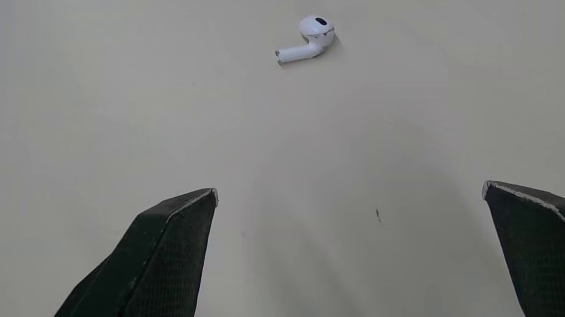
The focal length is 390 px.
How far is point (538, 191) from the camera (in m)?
0.086
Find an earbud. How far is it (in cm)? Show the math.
Pixel: (316, 30)
Endpoints: (293, 60), (325, 20)
Apparent span = sqrt((325 - 293)^2 + (60 - 20)^2) = 51 px
Real span ≈ 2.5 cm
Depth = focal length * real span / apparent span = 390 * 2.5 / 51 = 19.1 cm
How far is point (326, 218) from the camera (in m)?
0.167
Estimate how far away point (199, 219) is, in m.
0.090
